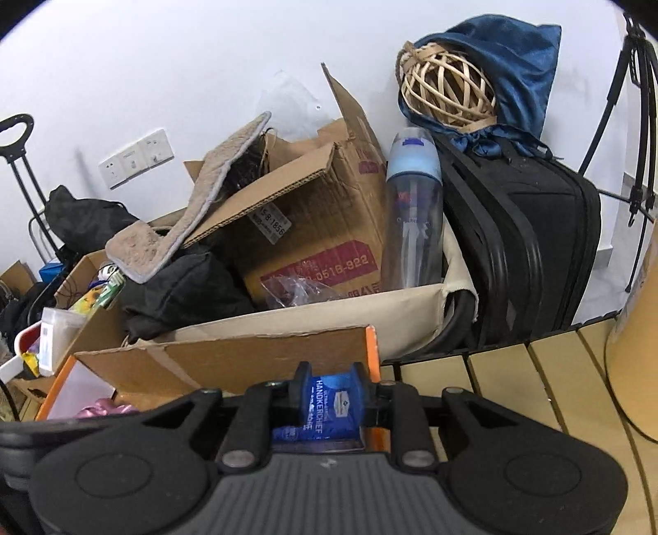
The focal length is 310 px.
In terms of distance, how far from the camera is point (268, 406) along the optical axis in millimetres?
87

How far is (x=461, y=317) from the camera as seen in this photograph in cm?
25.7

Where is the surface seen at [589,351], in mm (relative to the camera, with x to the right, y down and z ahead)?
(227, 47, 193)

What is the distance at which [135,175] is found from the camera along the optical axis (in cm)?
68.0

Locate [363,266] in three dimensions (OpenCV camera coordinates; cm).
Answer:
(4.0, -3.7, 36.3)

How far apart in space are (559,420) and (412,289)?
176 millimetres

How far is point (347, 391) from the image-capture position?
20.4 centimetres

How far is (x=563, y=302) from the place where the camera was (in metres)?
0.428

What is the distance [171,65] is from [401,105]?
1.818 ft

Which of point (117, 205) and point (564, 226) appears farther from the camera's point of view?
point (117, 205)

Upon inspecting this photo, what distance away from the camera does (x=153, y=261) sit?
12.54 inches

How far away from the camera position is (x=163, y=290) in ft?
0.919

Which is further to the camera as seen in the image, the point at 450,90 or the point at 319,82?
the point at 319,82

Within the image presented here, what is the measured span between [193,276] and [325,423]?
7.07 inches

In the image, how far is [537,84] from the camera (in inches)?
13.77

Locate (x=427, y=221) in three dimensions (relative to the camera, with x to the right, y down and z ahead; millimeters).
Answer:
(107, -83, 317)

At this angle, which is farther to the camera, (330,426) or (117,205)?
(117,205)

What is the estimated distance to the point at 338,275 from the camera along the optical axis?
37.4 cm

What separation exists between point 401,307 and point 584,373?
180 millimetres

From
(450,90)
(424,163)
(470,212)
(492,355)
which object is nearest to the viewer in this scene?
(492,355)

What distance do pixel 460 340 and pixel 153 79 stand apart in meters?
0.841

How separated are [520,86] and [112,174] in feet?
3.306

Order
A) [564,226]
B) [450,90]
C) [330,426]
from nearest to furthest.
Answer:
1. [330,426]
2. [564,226]
3. [450,90]
